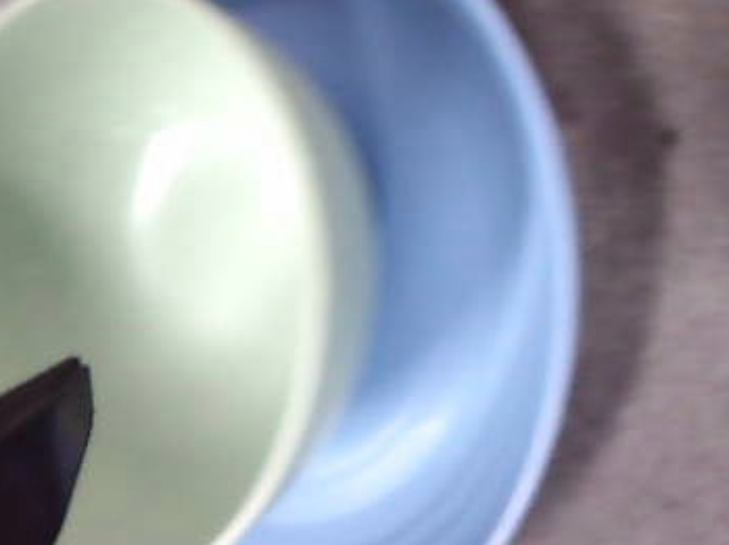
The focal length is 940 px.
How deep is the bowl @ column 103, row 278 relative to the fingertips, in the gripper's pointing direction (inches)?
5.5 in.

Is it a move to the right to line the TCP up with the bowl?
No.

